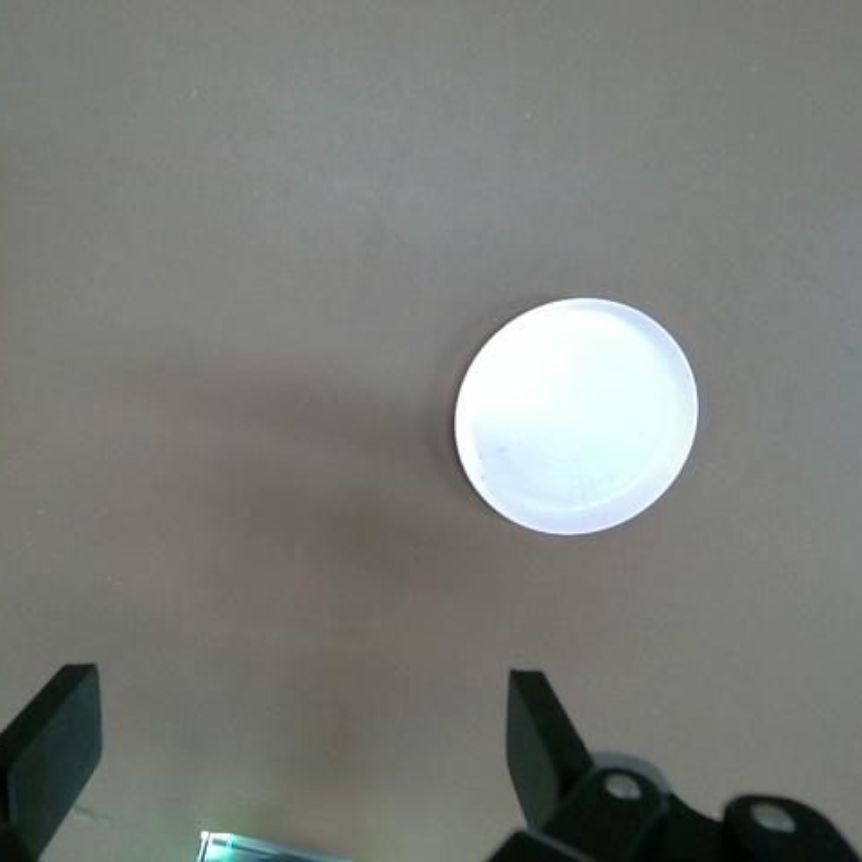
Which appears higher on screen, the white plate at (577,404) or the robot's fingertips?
In the picture, the white plate at (577,404) appears higher than the robot's fingertips.
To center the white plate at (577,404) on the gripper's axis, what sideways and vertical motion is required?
It's 18.8 cm to the right and 3.8 cm up in the gripper's frame.
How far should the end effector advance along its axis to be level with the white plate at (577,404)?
About 38.6 cm.
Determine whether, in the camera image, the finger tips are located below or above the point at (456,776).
The finger tips appear above the point at (456,776) in the camera image.
